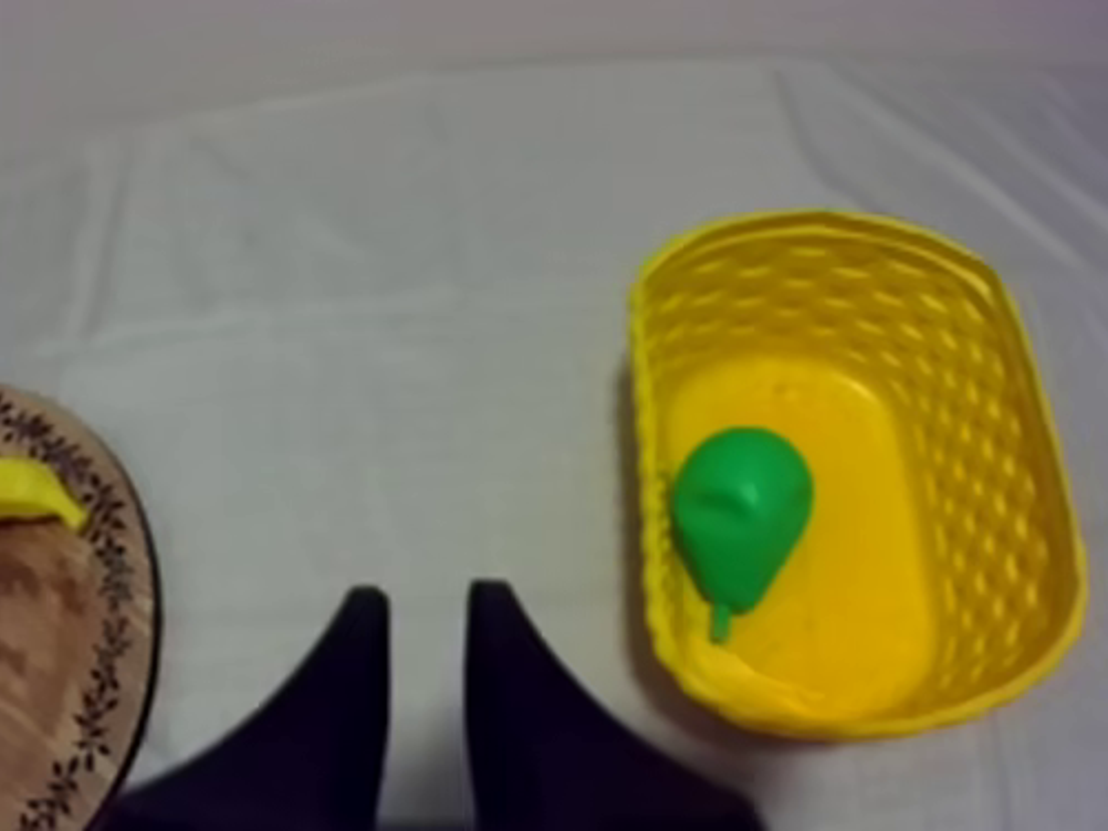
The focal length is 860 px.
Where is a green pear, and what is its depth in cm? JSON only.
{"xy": [739, 513], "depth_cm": 32.1}
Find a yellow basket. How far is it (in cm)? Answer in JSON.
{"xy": [1020, 440], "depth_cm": 31.0}
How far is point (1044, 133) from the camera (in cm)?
49.2
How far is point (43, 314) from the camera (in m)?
0.483
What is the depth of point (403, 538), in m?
0.399
